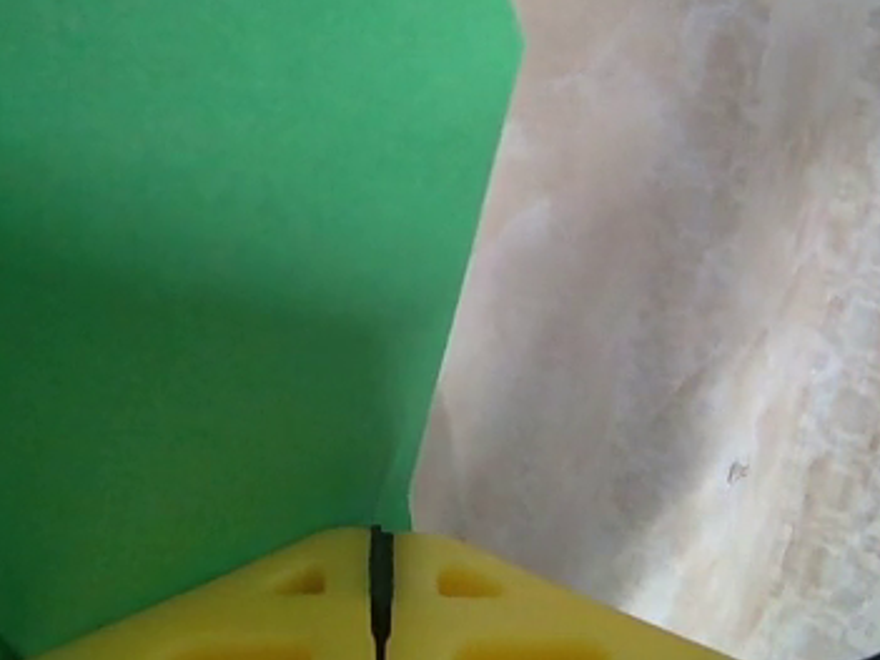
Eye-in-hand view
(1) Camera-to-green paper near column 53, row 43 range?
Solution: 0.060 meters
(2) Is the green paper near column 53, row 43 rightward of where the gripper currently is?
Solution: nope
